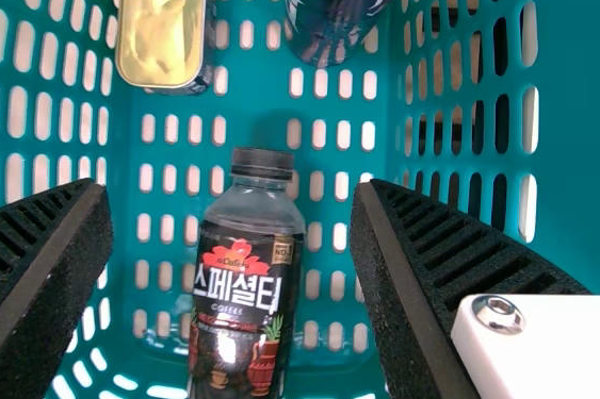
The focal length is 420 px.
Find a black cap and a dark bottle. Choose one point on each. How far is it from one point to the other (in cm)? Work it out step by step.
Black cap: pixel (266, 164), depth ~ 25.2 cm
Dark bottle: pixel (245, 292), depth ~ 23.7 cm
Gap across the image ~ 7.3 cm
Depth gap = 25.2 - 23.7 = 1.5 cm
Distance = sqrt(gap across the image**2 + depth gap**2) = sqrt(7.3**2 + 1.5**2) = 7.5 cm
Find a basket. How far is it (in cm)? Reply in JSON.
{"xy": [28, 111], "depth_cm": 21.5}
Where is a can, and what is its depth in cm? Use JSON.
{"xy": [167, 10], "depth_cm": 26.3}
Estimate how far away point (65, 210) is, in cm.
10.2
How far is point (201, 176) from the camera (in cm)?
31.0
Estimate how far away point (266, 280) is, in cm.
23.7
